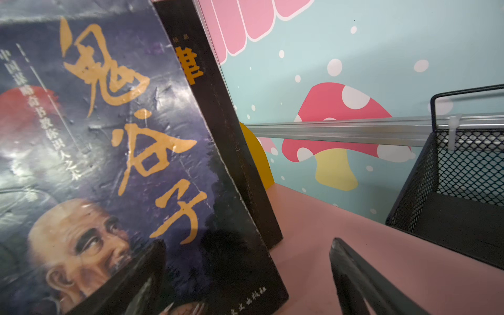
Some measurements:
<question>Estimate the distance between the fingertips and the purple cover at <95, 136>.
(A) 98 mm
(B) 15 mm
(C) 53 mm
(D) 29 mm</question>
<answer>A</answer>
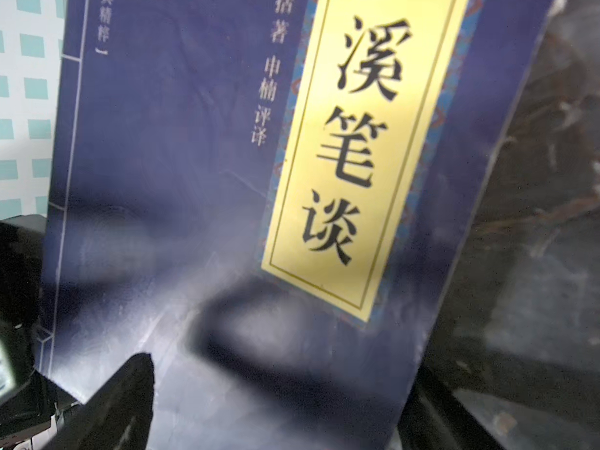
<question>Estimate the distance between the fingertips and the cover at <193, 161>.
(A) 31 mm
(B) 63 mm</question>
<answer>B</answer>
